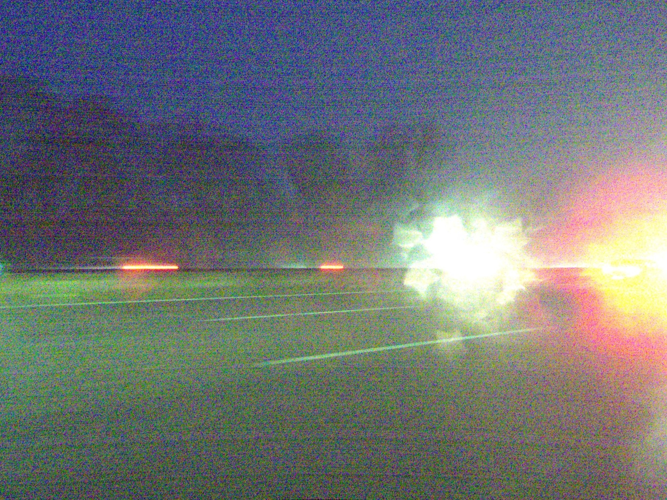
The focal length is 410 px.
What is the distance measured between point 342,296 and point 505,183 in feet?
40.0

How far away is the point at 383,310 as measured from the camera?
34.5 ft

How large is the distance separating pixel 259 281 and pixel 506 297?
331 inches

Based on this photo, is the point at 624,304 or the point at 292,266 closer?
the point at 624,304

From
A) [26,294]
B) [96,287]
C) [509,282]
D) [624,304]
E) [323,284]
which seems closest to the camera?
[26,294]

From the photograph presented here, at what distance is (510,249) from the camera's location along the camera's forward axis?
20.6 meters

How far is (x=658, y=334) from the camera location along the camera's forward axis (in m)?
8.00

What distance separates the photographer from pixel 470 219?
21.4 m

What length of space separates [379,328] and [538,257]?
42.8 meters

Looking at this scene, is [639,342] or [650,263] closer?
[639,342]

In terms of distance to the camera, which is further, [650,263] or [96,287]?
[650,263]

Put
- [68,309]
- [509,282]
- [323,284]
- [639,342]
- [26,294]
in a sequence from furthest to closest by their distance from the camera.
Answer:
[509,282]
[323,284]
[26,294]
[68,309]
[639,342]

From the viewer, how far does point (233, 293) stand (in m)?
13.4

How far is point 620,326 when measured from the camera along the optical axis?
347 inches

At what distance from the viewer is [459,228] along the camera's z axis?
2165 cm

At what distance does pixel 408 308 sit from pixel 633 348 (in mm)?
4996

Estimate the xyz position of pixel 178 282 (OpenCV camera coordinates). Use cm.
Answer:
(-498, 101, 1308)

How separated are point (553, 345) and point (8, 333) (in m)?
9.19

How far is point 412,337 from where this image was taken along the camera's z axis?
720 cm

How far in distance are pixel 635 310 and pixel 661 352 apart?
18.9ft

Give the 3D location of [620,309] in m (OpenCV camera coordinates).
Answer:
(7.94, 1.58, 11.56)

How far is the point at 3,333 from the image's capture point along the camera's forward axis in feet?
22.5

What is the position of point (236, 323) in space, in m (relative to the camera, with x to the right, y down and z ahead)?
(-1.95, 1.40, 8.13)
